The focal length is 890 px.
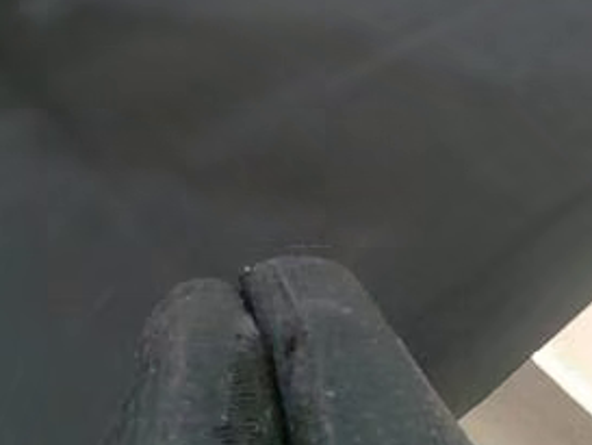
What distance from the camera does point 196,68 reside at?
0.24 meters

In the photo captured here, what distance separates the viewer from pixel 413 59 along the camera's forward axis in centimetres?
26.2

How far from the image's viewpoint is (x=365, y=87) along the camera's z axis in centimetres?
25.6

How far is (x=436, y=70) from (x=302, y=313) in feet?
0.59

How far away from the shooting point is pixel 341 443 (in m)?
0.06

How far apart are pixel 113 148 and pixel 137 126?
0.033 feet

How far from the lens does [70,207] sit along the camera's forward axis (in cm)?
19.3

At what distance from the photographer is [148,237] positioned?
196 millimetres

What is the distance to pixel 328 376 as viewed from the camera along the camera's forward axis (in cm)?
6.8

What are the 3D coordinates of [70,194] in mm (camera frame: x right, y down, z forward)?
(-51, -6, 195)

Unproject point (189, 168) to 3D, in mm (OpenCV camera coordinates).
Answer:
(-26, -13, 214)

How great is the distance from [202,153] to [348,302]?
0.14 meters

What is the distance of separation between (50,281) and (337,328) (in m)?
0.12

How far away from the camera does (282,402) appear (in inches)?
2.70

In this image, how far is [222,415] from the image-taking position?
2.50 inches

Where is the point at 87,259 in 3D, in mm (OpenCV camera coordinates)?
(-45, 8, 185)

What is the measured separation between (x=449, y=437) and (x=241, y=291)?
0.092ft
